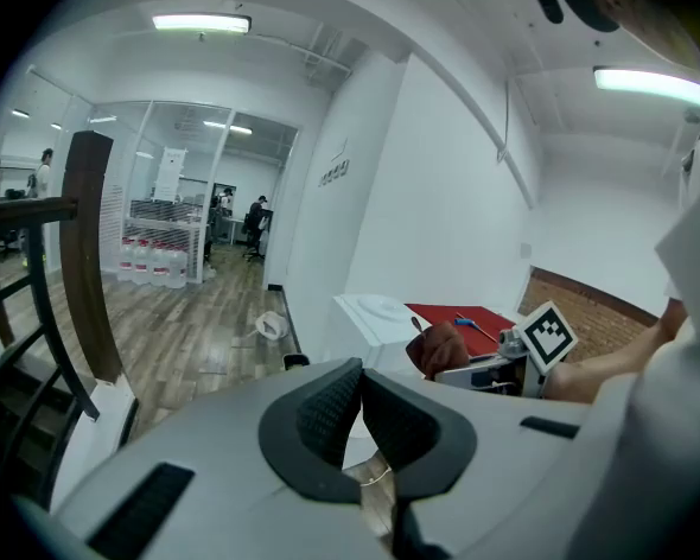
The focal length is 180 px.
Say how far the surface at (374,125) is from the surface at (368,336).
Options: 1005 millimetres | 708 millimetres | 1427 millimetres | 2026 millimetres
1005 millimetres
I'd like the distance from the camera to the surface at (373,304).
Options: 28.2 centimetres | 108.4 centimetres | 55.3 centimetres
55.3 centimetres
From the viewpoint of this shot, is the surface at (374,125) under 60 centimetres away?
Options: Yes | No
No
